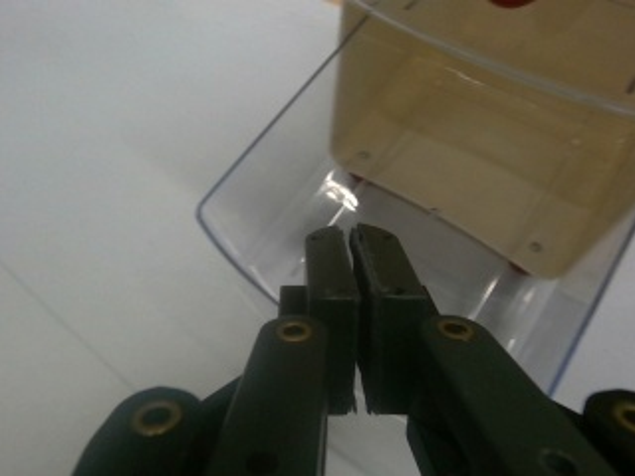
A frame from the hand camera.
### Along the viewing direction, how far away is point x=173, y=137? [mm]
259 millimetres

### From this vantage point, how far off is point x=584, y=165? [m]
0.215 metres

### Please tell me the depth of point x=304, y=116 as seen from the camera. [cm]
17.9 centimetres

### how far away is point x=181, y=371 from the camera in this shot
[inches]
7.1 inches

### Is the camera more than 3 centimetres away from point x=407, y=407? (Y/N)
Y

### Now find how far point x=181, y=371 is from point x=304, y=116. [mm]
119 millimetres

